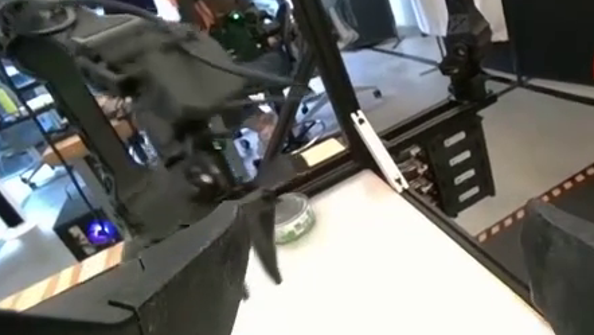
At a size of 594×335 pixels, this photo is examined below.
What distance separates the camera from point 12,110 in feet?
12.226

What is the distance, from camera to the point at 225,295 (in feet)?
0.299

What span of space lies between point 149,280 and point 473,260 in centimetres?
49.1

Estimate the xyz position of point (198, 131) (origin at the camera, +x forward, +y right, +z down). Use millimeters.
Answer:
(387, -84, -32)

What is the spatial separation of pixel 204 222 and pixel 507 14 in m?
3.020

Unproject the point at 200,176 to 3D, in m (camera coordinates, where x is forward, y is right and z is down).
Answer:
(0.383, -0.081, 0.008)

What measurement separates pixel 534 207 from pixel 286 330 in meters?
0.470

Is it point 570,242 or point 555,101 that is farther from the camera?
point 555,101

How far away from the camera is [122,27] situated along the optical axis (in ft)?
1.343

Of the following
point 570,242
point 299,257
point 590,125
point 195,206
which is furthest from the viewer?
point 590,125

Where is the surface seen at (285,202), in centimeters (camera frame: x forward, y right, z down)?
(71.2, -1.6, 5.6)

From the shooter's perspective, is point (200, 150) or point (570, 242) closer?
point (570, 242)

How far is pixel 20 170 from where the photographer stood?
3.851 meters

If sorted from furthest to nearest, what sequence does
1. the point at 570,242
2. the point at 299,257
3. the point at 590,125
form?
the point at 590,125, the point at 299,257, the point at 570,242

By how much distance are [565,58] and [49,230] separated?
358.1cm

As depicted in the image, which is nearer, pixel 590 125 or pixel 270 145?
pixel 270 145

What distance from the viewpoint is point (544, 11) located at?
2328 millimetres

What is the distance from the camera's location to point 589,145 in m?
1.940

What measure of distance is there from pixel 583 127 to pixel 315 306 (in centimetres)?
215.2

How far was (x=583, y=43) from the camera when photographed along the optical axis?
2.214 m

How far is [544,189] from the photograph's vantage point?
1.819 metres

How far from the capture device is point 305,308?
0.540m

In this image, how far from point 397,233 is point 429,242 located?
0.053 meters
